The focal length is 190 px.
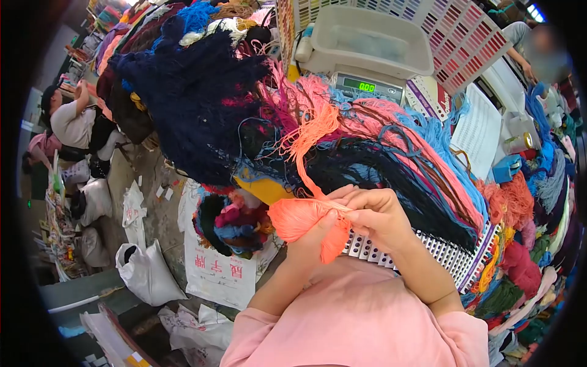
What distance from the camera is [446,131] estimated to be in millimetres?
383

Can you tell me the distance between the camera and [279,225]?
233 mm

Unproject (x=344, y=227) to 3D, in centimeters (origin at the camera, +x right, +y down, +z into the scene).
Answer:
(5.4, 6.5, 24.3)

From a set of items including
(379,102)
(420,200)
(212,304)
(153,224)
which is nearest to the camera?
(420,200)

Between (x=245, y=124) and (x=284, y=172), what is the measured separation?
0.14 meters

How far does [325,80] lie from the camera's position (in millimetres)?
415

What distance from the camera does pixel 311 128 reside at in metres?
0.38

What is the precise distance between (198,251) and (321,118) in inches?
44.60

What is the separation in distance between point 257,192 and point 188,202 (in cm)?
88.7

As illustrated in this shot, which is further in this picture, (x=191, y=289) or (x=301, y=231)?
(x=191, y=289)

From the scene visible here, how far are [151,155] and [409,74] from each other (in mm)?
1606

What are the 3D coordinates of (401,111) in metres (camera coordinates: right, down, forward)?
(0.230, -0.161, 0.382)

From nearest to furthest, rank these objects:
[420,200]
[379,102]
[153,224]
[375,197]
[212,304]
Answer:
[375,197] → [420,200] → [379,102] → [212,304] → [153,224]

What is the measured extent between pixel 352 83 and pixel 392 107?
0.11 meters

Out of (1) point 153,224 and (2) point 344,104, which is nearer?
(2) point 344,104

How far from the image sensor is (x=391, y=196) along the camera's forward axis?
0.21m

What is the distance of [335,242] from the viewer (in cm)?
23.3

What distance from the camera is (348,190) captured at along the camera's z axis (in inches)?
9.27

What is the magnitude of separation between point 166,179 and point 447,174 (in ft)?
5.00

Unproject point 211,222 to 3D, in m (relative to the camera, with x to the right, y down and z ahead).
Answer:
(-0.453, 0.210, 0.821)

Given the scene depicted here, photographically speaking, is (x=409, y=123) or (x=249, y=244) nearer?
(x=409, y=123)

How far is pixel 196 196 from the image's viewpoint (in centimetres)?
105.1

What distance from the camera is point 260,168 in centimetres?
42.3
